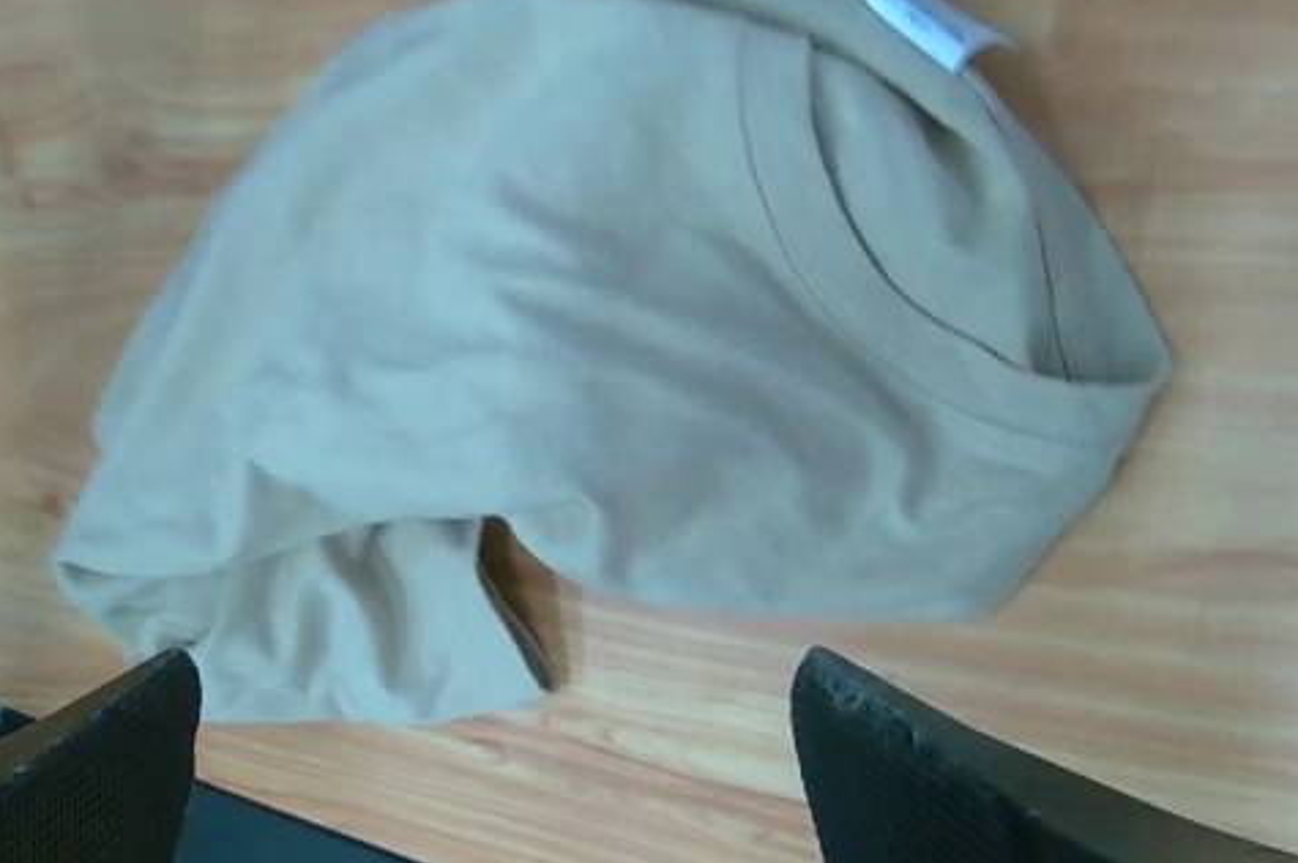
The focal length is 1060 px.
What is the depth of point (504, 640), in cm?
36.9
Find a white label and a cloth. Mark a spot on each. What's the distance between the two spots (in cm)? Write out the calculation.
White label: pixel (908, 4), depth ≈ 25.5 cm
Cloth: pixel (646, 263), depth ≈ 27.4 cm
Difference across the image ≈ 8.5 cm
Depth difference = 27.4 - 25.5 = 1.9 cm
Total distance = sqrt(difference across the image^2 + depth difference^2) = sqrt(8.5^2 + 1.9^2) = 8.7 cm
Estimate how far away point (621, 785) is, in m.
0.366
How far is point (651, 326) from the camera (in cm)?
27.1
